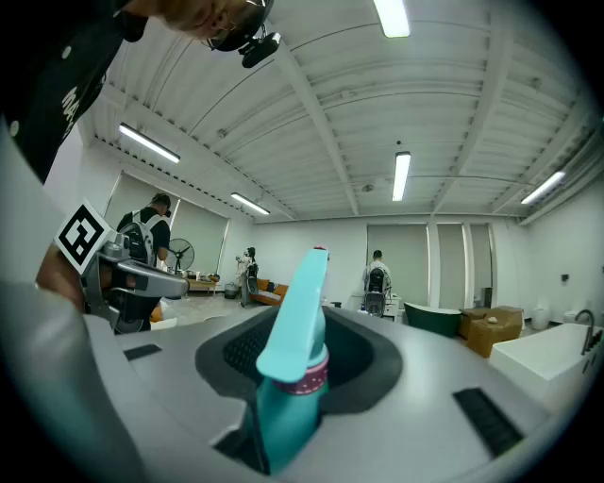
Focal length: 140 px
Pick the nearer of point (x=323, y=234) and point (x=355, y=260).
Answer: Point (x=355, y=260), by the look of it.
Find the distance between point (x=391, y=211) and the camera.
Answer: The depth is 10.2 feet.
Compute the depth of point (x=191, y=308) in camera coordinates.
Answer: It's about 7.7 feet away.
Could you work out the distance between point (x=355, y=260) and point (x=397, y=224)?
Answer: It's about 4.8 feet.
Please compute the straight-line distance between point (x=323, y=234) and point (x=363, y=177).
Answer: 6.7 feet or so.
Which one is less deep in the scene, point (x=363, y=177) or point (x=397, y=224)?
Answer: Point (x=363, y=177) is closer to the camera.
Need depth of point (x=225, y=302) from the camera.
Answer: Somewhere near 10.9 feet.
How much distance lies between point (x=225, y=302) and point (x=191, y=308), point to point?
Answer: 3.4 feet or so.
